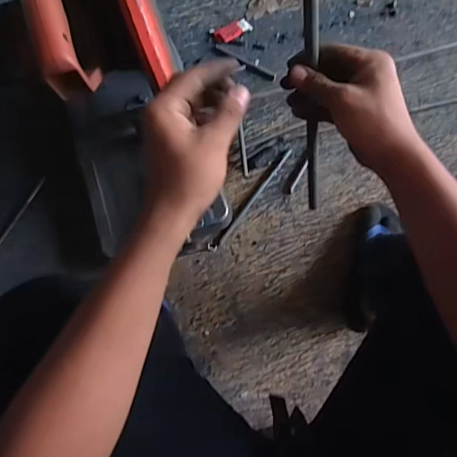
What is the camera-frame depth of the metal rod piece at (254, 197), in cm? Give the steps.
Edge pixels: (290, 148), (215, 248)
Real size parallel to the image plane ~ 27.0 cm
Apparent size = sqrt((290 - 215)**2 + (248 - 148)**2) = 125 px
Focal length ~ 400 px
Distance = focal length * real size / apparent size = 400 * 27.0 / 125 = 86.4 cm
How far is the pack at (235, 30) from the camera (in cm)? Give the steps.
Edge pixels: (215, 40), (249, 22)
Real size parallel to the image plane ~ 9.0 cm
Apparent size = sqrt((249 - 215)**2 + (40 - 22)**2) = 38 px
Distance = focal length * real size / apparent size = 400 * 9.0 / 38 = 94.7 cm
